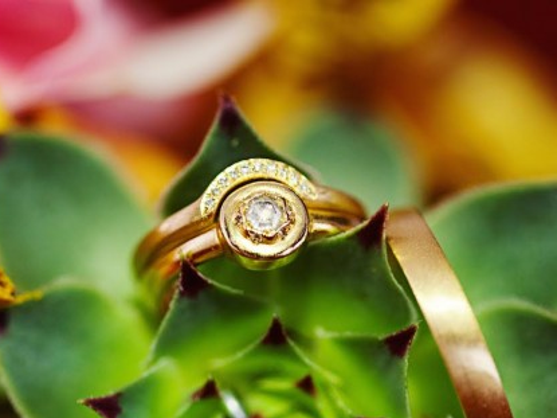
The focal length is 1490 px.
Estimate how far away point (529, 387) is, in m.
0.115
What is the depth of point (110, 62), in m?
0.147
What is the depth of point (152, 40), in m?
0.154
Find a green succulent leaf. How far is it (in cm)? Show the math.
Location: (332, 285)
Opposite edges: (206, 269), (404, 293)
Apparent size = sqrt((404 - 206)^2 + (293 - 269)^2) = 199 px
True size: about 1.5 cm
Depth = focal length * true size / apparent size = 1490 * 1.5 / 199 = 11.2 cm
